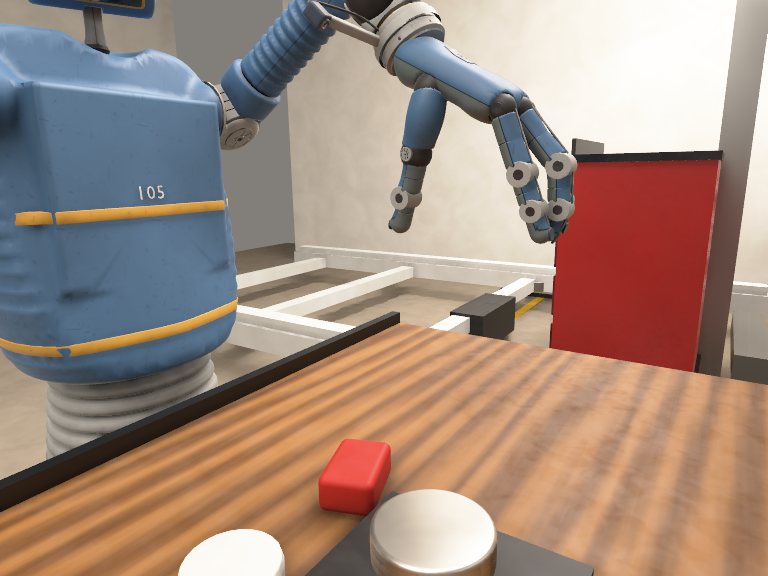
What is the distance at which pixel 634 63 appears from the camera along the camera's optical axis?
14.890 feet

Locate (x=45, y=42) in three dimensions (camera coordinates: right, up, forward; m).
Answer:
(-0.562, 0.408, 0.857)

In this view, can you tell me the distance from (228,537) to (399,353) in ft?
1.843

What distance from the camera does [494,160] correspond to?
5394 millimetres

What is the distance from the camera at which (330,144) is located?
6.508 metres

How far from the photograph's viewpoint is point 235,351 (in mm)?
3550

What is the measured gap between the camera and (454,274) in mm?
4799

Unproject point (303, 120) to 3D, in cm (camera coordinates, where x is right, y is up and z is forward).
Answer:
(-104.1, 216.6, 667.0)

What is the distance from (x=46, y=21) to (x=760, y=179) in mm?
8183

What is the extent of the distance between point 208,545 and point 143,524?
0.102m

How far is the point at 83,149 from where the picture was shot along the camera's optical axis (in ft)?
2.806

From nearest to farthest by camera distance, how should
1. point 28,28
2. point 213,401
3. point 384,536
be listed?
point 384,536 → point 213,401 → point 28,28

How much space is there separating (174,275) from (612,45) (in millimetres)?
4855

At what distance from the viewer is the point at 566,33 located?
4.789 metres

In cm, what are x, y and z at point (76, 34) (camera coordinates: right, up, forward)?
(-412.9, 340.4, 692.6)

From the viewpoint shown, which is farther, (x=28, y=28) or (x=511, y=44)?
(x=511, y=44)

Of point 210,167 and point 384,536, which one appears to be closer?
point 384,536

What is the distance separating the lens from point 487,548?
365 mm

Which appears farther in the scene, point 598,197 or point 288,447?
point 598,197

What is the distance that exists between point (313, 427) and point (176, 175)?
0.590 m

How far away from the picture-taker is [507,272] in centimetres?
451.2

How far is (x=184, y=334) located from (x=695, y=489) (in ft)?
2.826

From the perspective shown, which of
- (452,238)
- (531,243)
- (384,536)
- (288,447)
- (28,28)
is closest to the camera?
(384,536)
